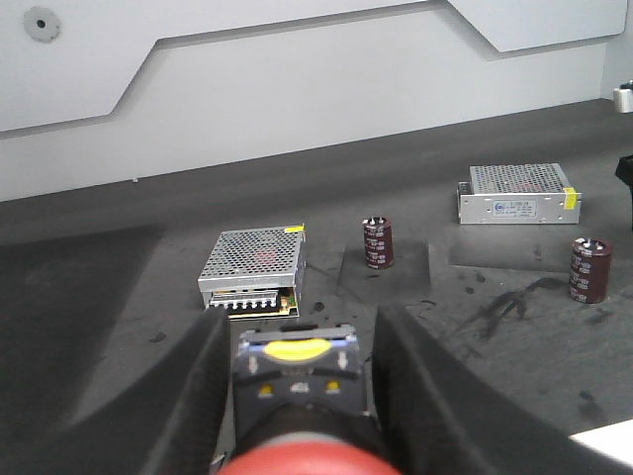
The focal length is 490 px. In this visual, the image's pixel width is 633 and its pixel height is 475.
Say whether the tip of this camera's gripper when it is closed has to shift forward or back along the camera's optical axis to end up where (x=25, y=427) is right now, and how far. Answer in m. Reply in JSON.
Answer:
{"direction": "forward", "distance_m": 0.268}

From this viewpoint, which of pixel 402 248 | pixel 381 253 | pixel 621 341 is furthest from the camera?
pixel 402 248

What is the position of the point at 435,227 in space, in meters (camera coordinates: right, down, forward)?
(0.163, 0.013, 0.606)

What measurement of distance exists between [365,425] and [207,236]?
0.595 metres

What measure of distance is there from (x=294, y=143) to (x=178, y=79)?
0.810 ft

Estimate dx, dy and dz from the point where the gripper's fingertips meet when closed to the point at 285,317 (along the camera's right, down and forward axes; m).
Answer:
(-0.018, 0.067, 0.353)

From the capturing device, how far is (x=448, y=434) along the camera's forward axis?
0.229 ft

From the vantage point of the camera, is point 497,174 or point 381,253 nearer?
point 381,253

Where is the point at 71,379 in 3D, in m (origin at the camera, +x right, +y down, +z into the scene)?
(-0.204, 0.143, 0.434)

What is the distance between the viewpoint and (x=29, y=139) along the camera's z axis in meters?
0.882

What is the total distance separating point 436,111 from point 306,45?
0.302m

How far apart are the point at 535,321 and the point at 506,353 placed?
0.053 m

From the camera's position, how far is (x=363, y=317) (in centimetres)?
46.1

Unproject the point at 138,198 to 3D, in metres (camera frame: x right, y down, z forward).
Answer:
(-0.283, -0.031, 0.844)

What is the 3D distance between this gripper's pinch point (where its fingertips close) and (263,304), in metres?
0.356

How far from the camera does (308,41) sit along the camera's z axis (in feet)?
2.908

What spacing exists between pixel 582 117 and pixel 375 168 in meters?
0.434

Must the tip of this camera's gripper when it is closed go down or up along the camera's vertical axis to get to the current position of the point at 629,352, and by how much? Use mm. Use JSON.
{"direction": "down", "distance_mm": 75}

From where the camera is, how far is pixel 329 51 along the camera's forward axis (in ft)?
2.959

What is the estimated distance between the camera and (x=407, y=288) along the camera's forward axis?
0.495m

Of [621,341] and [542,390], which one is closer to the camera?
[542,390]

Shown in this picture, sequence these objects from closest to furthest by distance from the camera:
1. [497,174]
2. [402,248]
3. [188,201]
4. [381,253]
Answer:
[381,253] < [402,248] < [497,174] < [188,201]

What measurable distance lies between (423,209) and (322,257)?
17.3 cm

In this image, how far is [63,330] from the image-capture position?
0.507 m

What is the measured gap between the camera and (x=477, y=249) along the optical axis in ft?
1.790

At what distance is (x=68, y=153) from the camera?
35.71 inches

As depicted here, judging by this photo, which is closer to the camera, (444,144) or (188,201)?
(188,201)
